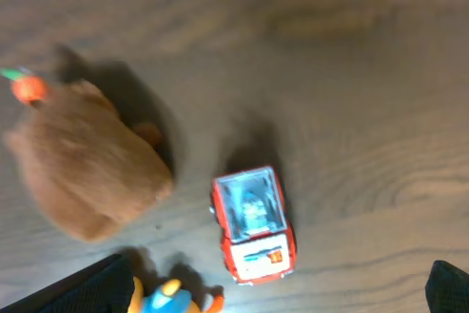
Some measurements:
**Question:** What distance separates the plush at 94,172 from the camera (cm)? Digits only.
**Answer:** 19.9

**Question:** distance camera the red toy vehicle at 246,199
I need it in cm. Digits only.
**Answer:** 21.4

**Question:** What's the biggest dimension of the plush at 94,172 (cm)? Digits only.
**Answer:** 10.4

